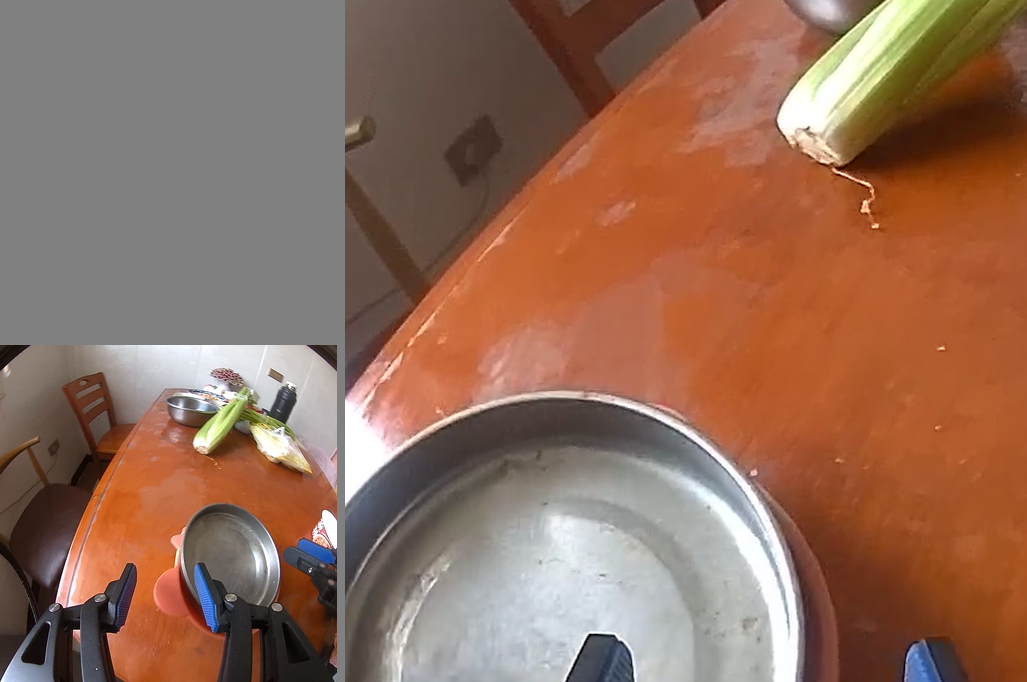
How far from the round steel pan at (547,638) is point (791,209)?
Roughly 21.1 cm.
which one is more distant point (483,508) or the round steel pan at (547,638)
Point (483,508).
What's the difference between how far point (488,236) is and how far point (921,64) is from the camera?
Roughly 9.5 cm.
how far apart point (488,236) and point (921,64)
Roughly 23.5 cm.
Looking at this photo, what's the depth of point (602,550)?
Roughly 18.4 cm.
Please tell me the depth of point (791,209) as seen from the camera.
Roughly 31.9 cm.
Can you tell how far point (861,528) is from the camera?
Roughly 20.3 cm.
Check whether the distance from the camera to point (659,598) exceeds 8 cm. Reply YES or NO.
YES.
